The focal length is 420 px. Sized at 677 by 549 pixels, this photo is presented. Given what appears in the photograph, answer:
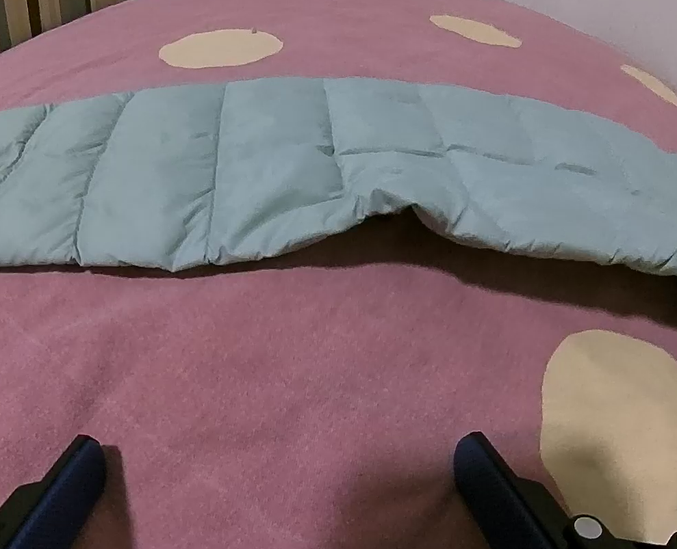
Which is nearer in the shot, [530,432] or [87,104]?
[530,432]

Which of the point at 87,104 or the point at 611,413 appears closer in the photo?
the point at 611,413

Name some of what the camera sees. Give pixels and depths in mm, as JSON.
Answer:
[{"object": "bedspread", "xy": [280, 359], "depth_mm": 122}, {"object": "quilted puffer jacket", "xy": [212, 168], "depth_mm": 165}]

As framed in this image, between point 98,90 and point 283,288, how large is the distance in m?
0.24

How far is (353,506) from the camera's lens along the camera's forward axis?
95mm

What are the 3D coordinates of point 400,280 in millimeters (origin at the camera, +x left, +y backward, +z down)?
(-22, -151, 2)

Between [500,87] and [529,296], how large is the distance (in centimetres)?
23.5

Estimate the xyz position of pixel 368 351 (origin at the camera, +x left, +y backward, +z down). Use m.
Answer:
(-0.010, -0.131, 0.024)

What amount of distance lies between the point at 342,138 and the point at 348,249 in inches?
2.34

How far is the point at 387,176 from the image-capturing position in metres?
0.16

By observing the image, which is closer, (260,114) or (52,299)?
(52,299)

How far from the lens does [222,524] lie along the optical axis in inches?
3.43

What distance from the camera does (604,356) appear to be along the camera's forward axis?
148 millimetres

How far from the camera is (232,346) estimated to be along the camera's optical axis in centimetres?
12.3

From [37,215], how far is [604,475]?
0.760ft

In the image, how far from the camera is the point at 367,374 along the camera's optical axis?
0.12 meters

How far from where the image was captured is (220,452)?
0.328 feet

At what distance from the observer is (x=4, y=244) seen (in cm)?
12.8
